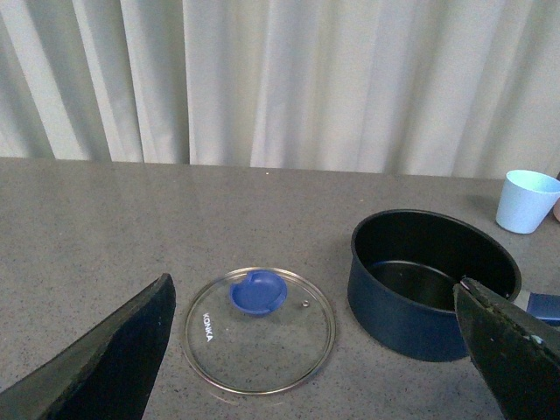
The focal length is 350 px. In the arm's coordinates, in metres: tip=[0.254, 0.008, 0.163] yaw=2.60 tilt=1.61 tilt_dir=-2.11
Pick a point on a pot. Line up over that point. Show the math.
Pot: at (432, 281)
Going straight down, the gripper lands: below the image
Offset right in the image ≈ 0.196 m
Offset up in the image ≈ 0.274 m
Image right, in the arm's axes = (cos(yaw), sin(yaw)) = (cos(2.60), sin(2.60)) = (-0.857, 0.516)
Image up, in the arm's axes = (-sin(yaw), cos(yaw)) = (-0.516, -0.857)
Move = offset right × image right + offset up × image up = 0.196 × (-0.857, 0.516) + 0.274 × (-0.516, -0.857) = (-0.309, -0.134) m
New position = tip + move = (0.254, 0.008) + (-0.309, -0.134) = (-0.055, -0.126) m
Length of the move = √((-0.309)² + (-0.134)²) = 0.337 m
Lined up before the move (within 0.02 m)? 0.337 ≥ 0.02, so no
